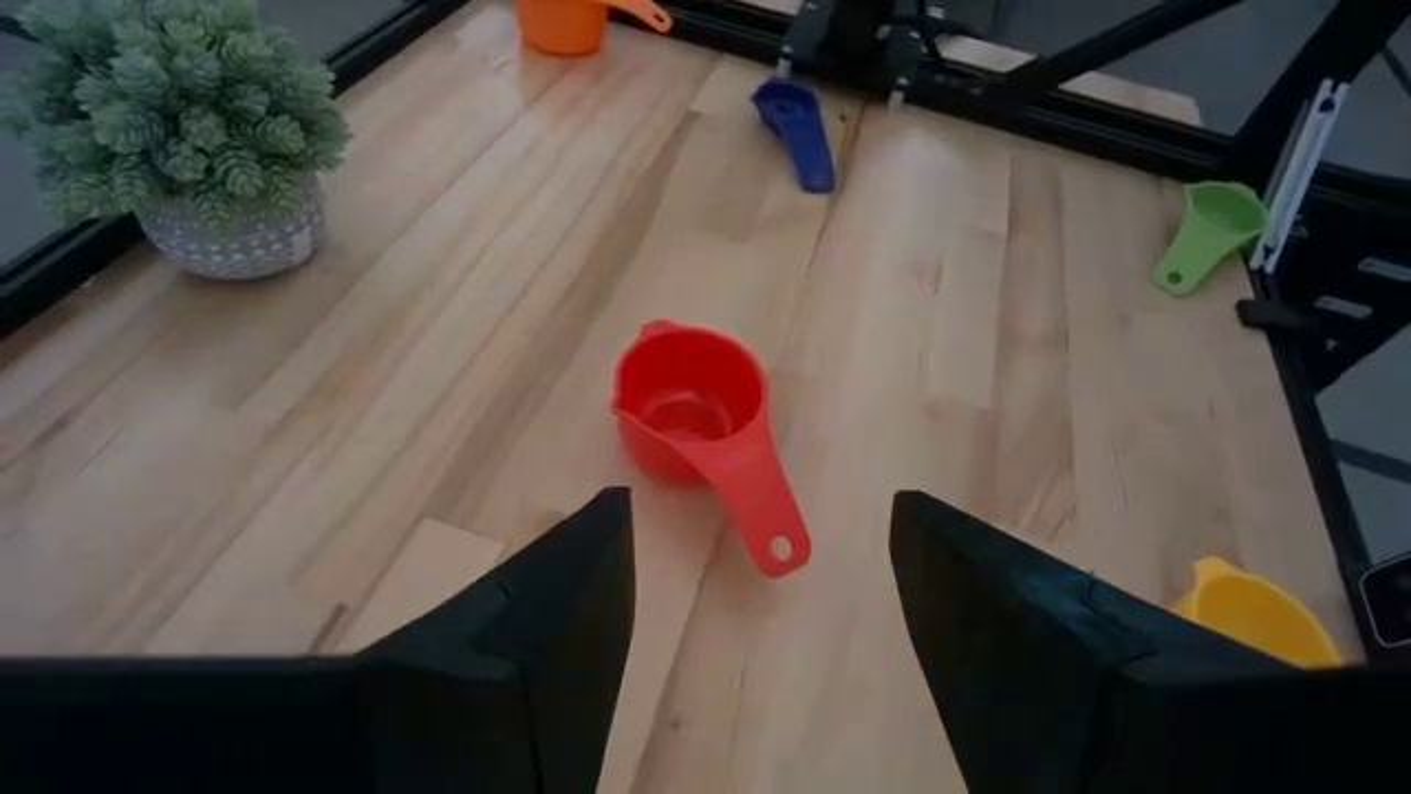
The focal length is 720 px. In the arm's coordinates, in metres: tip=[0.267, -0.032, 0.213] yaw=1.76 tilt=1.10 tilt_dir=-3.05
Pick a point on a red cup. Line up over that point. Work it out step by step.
Red cup: pixel (704, 424)
Going straight down, the gripper lands: below the picture
Offset right in the picture ≈ 0.022 m
Offset up in the picture ≈ 0.201 m
Picture right, in the arm's axes = (cos(yaw), sin(yaw)) = (cos(1.76), sin(1.76)) = (-0.188, 0.982)
Picture up, in the arm's axes = (-sin(yaw), cos(yaw)) = (-0.982, -0.188)
Move = offset right × picture right + offset up × picture up = 0.022 × (-0.188, 0.982) + 0.201 × (-0.982, -0.188) = (-0.202, -0.016) m
New position = tip + move = (0.267, -0.032) + (-0.202, -0.016) = (0.065, -0.048) m
Length of the move = √((-0.202)² + (-0.016)²) = 0.203 m
Lined up to begin with (within 0.02 m)? 0.203 ≥ 0.02, so no
